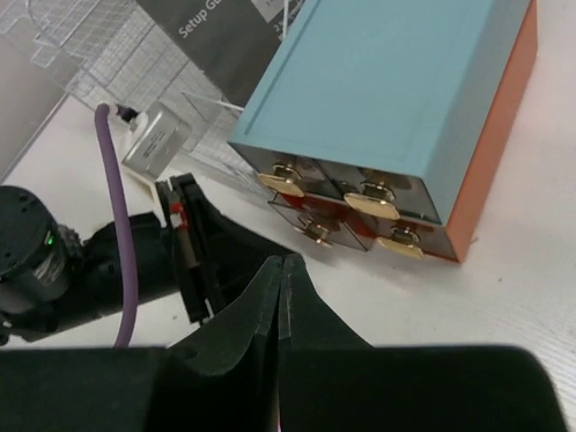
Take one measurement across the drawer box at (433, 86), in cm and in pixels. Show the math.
Real size ~ 21.1 cm
Edge pixels: (287, 34), (515, 116)
Size in the image = sqrt((515 - 287)**2 + (116 - 34)**2) = 242 px
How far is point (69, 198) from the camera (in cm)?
68.3
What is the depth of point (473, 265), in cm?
37.4
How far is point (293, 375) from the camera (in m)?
0.032
